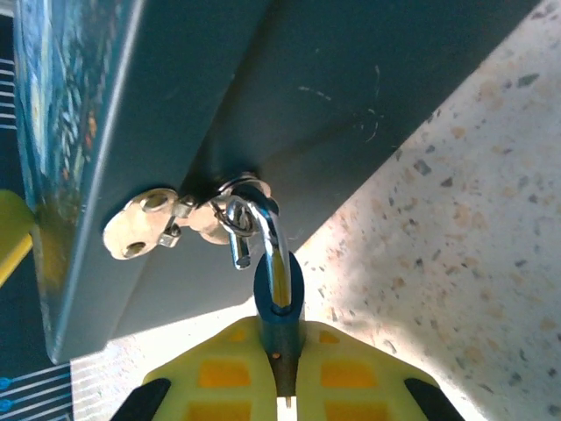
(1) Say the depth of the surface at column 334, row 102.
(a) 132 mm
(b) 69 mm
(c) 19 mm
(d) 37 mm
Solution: b
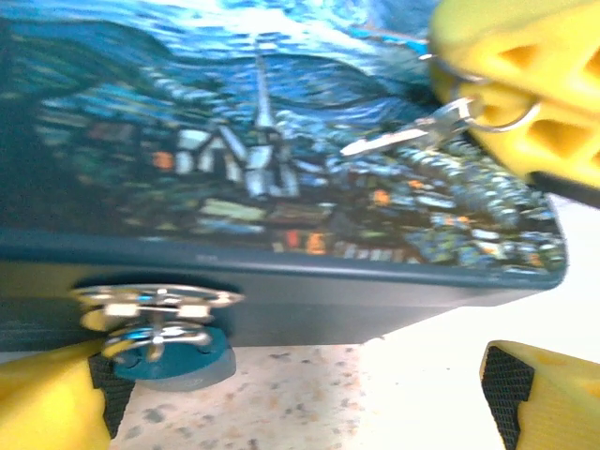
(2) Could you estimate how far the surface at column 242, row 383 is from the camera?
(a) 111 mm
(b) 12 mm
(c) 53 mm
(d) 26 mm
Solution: a
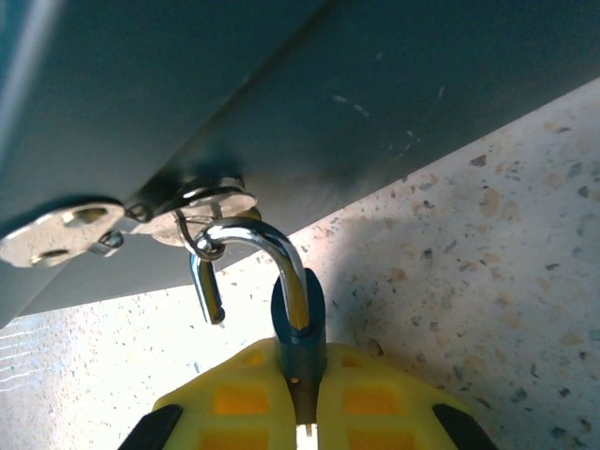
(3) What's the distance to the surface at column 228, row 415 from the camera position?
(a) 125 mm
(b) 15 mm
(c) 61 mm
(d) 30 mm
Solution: c
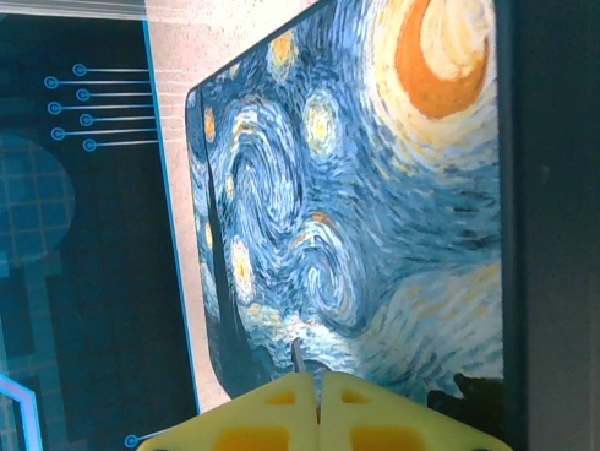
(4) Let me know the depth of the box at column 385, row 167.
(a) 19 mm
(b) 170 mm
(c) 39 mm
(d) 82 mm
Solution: d
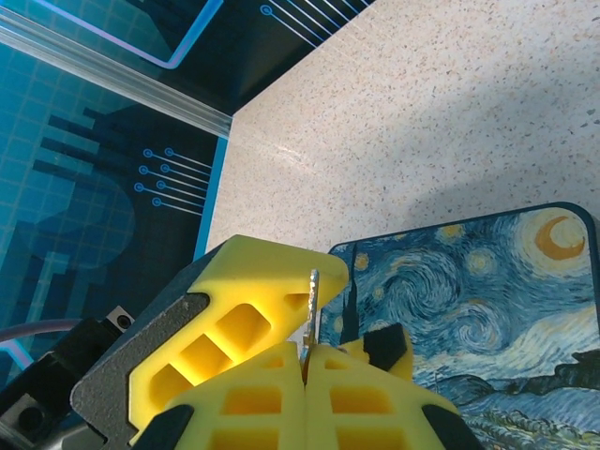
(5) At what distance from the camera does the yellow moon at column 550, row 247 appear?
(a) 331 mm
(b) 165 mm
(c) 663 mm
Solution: b
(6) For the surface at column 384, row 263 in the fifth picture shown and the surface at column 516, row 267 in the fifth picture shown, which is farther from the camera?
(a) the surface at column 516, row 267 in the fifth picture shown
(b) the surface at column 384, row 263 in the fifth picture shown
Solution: b
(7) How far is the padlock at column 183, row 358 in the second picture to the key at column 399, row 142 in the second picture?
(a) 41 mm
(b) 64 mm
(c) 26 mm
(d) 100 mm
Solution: b
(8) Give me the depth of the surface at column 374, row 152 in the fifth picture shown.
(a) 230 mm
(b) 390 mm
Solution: b
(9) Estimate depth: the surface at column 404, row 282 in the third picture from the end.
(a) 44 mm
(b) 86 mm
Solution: b
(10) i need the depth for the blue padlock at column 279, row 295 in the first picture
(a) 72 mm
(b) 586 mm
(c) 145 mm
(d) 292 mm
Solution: a
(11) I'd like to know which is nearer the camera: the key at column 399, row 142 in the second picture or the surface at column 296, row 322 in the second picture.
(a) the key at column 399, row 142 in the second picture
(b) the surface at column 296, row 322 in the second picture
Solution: a
